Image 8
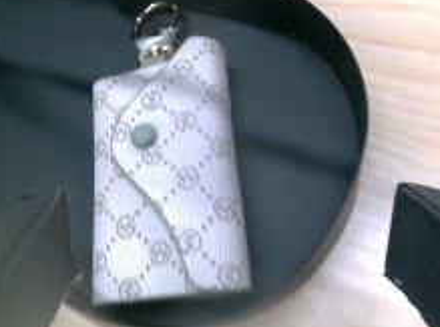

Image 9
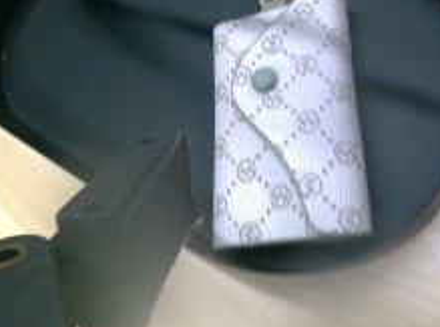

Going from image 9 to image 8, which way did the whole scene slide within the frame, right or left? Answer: left
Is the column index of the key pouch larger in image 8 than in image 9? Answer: no
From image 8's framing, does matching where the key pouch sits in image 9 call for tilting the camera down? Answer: yes
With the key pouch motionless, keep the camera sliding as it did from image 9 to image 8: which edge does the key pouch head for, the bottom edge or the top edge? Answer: the bottom edge
